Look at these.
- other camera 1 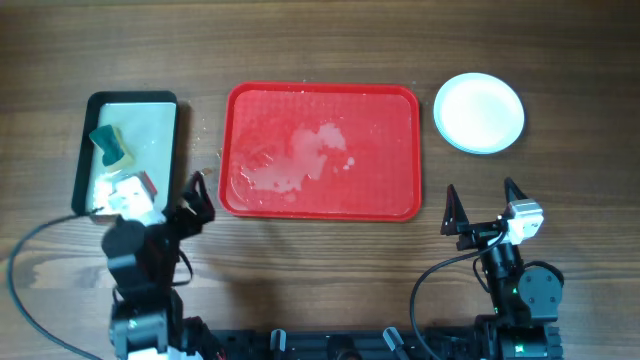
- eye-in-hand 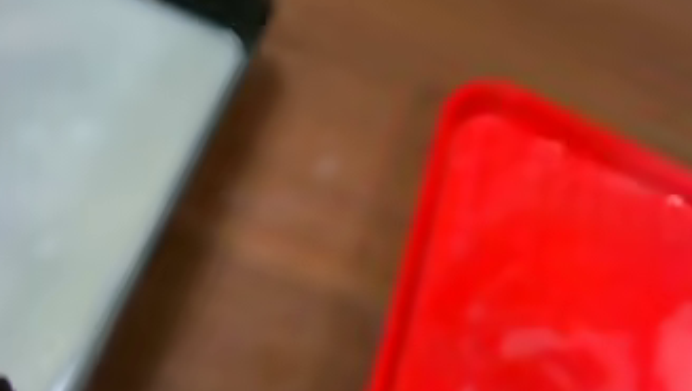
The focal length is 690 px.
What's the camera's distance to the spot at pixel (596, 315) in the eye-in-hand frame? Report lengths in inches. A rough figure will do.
13
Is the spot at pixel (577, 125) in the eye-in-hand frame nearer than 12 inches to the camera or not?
No.
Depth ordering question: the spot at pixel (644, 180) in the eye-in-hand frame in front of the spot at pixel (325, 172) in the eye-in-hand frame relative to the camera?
No.
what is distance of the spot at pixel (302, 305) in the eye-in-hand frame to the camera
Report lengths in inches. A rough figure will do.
11
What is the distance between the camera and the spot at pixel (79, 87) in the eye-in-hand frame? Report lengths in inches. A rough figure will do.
12
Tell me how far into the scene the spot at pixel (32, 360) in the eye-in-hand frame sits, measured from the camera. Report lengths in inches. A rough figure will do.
9
